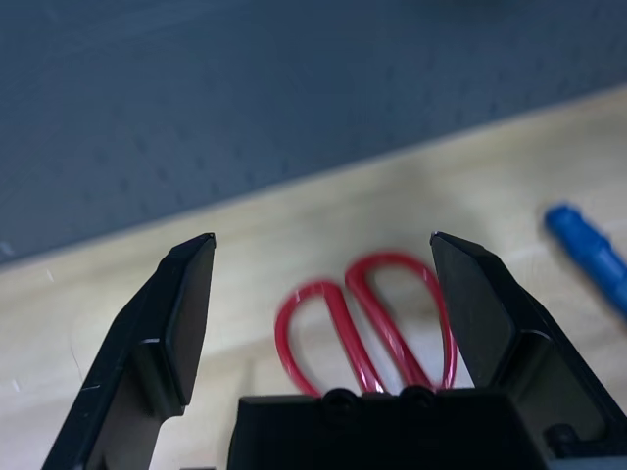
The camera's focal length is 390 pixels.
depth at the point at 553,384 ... 8 centimetres.
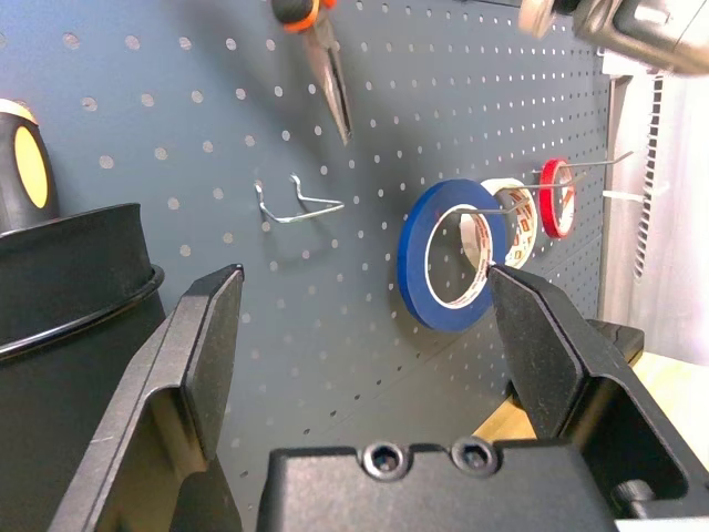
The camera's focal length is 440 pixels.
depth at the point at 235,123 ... 23 centimetres.
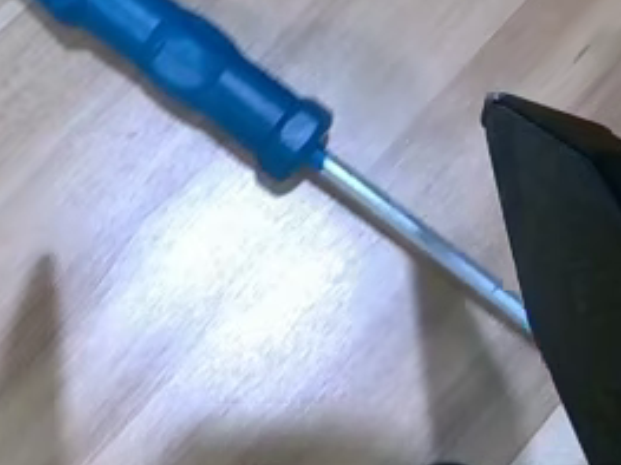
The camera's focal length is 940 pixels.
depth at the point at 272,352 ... 20 centimetres.
